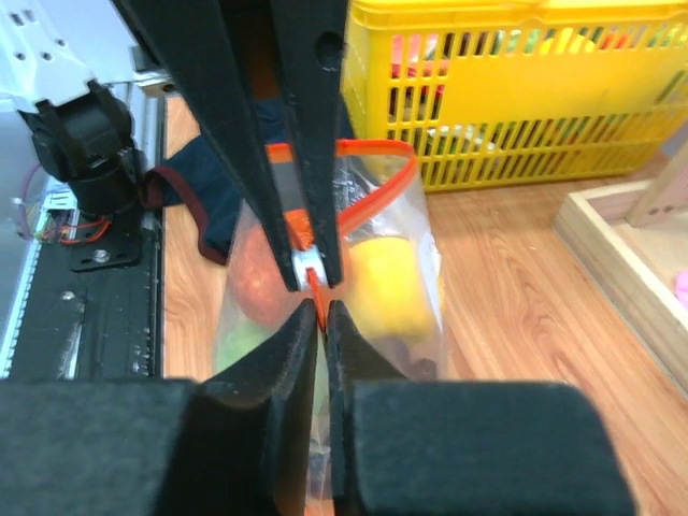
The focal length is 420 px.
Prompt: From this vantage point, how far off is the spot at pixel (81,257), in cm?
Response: 44.5 cm.

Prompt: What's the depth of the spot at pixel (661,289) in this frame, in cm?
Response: 38.1 cm.

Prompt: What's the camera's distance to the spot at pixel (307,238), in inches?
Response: 5.6 in.

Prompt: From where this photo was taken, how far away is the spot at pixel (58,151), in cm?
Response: 38.9 cm.

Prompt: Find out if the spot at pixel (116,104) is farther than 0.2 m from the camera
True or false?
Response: True.

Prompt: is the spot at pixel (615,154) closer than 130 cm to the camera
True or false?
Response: True.

